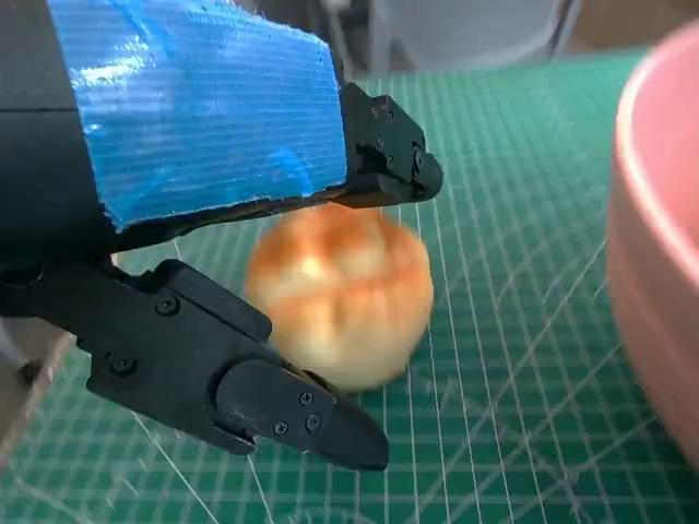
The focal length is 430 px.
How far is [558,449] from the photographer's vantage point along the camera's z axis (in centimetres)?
14.2

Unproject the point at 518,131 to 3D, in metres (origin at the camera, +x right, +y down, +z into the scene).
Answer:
(0.109, -0.086, 0.274)

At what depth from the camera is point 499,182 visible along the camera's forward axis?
0.241m

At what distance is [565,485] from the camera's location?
0.442ft

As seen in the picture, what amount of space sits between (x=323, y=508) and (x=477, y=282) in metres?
0.113

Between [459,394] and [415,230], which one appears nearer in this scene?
[459,394]

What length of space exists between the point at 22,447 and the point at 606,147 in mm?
326

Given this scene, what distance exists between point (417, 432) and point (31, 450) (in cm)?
14.9

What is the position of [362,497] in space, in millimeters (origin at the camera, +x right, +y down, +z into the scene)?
(5, 76, 139)

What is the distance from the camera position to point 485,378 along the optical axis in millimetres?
163

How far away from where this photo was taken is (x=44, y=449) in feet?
0.538

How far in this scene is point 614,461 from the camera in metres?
0.138

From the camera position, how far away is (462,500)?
0.135 metres

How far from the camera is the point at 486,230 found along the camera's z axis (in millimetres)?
216

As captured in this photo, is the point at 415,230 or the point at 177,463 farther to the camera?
the point at 415,230

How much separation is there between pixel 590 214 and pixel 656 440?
115 millimetres

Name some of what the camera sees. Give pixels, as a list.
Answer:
- round golden bun [340,288]
